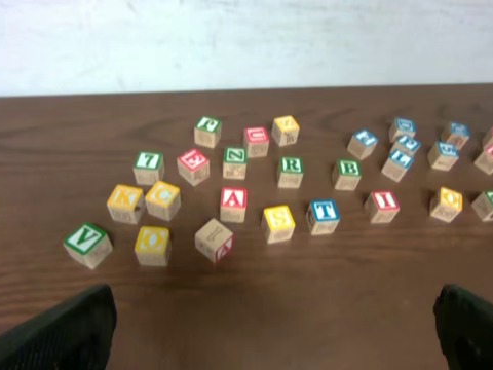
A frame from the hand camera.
If a waterline drawn on the image rose steadily from its bottom edge, which of the yellow-faced cube located at (152, 243) or the green-faced cube located at (292, 164) would it reach last?

The green-faced cube.

Would moving the yellow-faced cube located at (152, 243) a bit to the right, as the camera sees it, bring it sideways closer to the green-faced cube located at (292, 164)?

Yes.

If this photo is mirrored horizontally, which side of the yellow-faced cube located at (152, 243) will the green-faced cube located at (292, 164) be on, right or left?

Left.

If the picture loses rows of pixels from its bottom, does the green-faced cube located at (292, 164) outlast the yellow-faced cube located at (152, 243)?

Yes.

